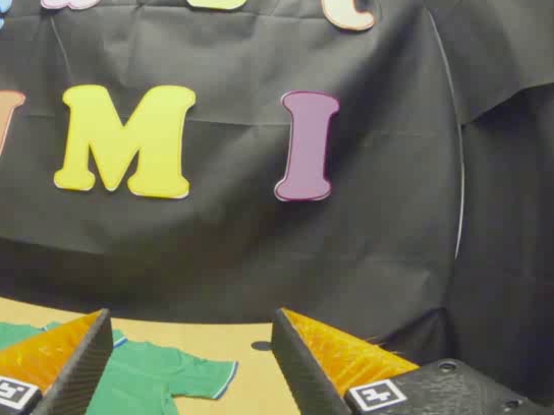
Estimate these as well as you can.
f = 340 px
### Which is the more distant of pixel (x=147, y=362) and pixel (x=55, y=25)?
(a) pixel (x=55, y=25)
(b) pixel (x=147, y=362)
a

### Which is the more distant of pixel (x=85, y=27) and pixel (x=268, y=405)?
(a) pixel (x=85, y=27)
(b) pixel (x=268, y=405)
a

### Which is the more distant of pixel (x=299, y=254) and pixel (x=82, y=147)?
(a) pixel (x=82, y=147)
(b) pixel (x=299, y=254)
b

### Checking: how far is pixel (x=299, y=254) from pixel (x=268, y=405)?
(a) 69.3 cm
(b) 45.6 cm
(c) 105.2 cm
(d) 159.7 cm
b

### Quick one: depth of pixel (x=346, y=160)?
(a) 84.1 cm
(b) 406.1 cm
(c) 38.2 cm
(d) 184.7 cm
a

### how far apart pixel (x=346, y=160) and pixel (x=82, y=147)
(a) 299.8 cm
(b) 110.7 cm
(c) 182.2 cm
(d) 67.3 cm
d

